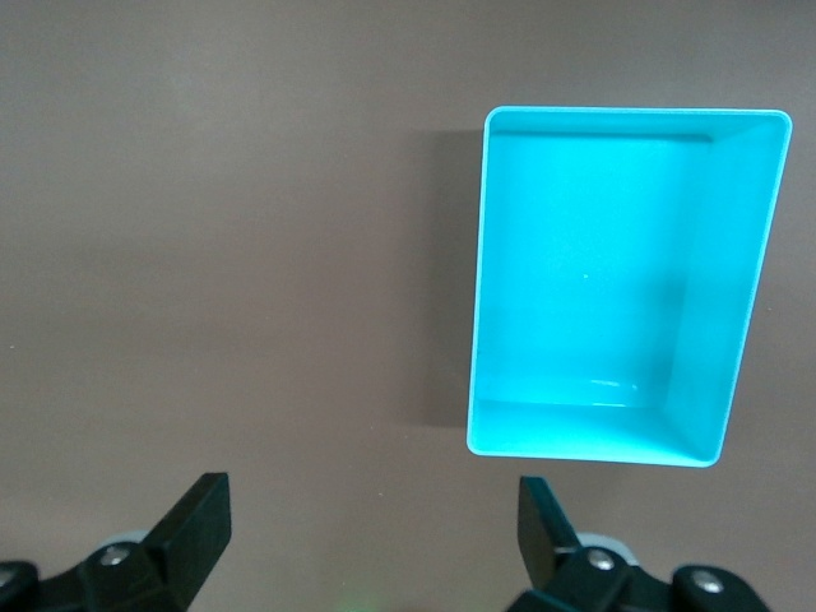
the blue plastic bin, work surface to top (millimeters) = 98
